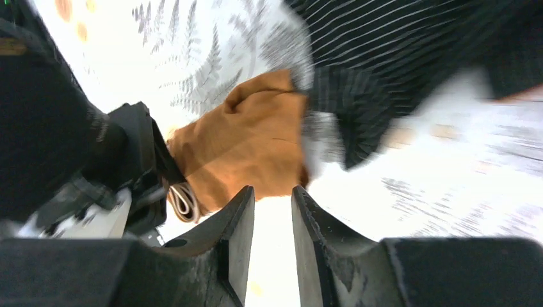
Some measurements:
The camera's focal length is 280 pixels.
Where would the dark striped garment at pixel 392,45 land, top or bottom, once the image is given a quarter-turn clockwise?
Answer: bottom
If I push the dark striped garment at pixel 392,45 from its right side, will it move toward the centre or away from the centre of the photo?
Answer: toward the centre
